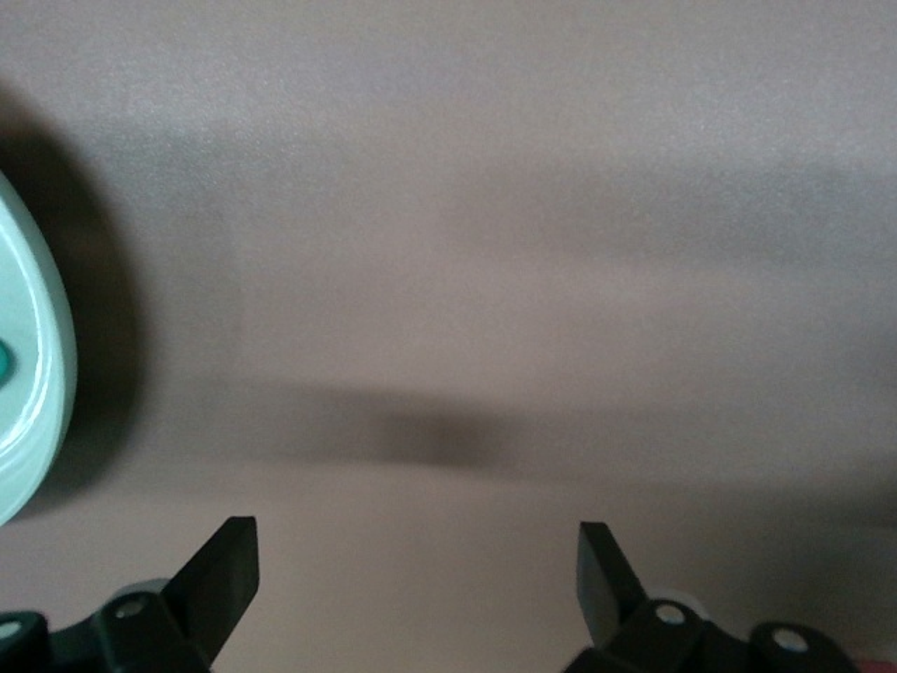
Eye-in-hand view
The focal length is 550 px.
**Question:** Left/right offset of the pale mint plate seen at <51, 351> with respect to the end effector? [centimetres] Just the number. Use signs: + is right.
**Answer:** -12.3

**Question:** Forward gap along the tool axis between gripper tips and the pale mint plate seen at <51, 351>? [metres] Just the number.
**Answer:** 0.019

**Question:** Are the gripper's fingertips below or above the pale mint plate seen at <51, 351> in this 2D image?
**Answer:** below

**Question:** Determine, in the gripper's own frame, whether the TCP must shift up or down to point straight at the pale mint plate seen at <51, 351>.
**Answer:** up

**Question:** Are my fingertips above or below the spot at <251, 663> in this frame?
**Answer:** above

